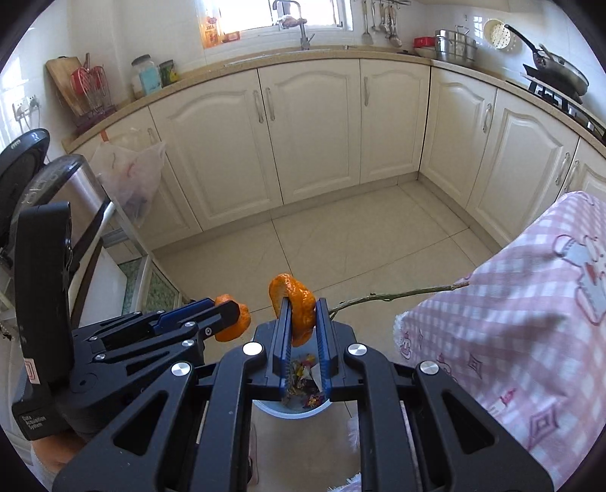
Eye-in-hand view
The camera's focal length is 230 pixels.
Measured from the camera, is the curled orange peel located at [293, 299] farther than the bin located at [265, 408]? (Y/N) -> N
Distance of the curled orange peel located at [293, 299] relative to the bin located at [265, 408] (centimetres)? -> Somewhere around 44.4 cm.
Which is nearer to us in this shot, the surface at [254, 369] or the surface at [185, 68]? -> The nearer one is the surface at [254, 369].
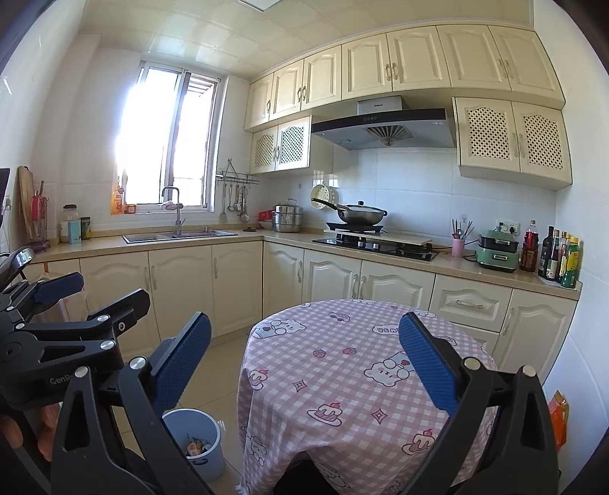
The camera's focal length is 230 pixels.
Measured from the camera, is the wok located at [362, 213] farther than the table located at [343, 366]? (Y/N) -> Y
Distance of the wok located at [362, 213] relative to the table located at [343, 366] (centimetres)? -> Somewhere around 118.0 cm.
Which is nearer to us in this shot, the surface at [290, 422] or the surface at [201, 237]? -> The nearer one is the surface at [290, 422].
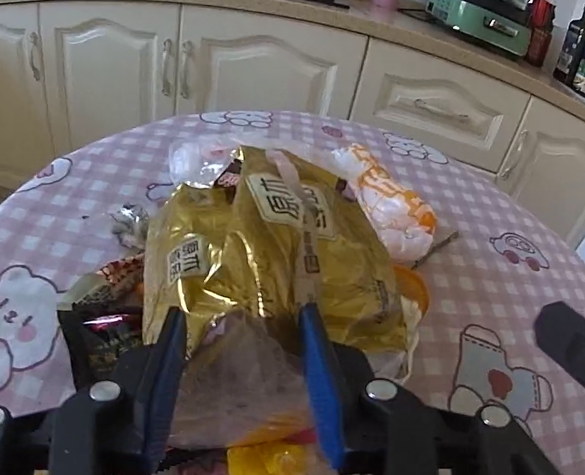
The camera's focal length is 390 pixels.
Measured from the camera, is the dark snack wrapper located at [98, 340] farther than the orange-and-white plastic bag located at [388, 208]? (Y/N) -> N
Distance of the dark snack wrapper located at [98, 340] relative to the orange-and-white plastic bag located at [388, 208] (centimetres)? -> Somewhere around 19.0 cm.
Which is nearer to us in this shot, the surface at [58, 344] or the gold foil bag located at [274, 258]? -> The nearer one is the gold foil bag located at [274, 258].
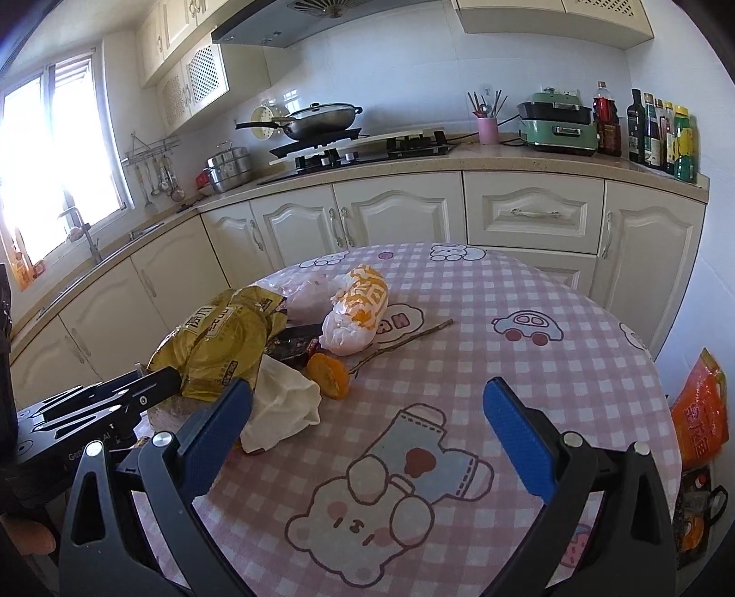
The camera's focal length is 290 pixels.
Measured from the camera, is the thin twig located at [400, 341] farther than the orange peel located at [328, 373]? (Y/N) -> Y
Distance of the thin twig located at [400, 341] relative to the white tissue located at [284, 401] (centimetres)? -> Somewhere around 12.4 cm.
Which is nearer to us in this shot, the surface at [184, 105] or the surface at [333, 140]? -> The nearer one is the surface at [333, 140].
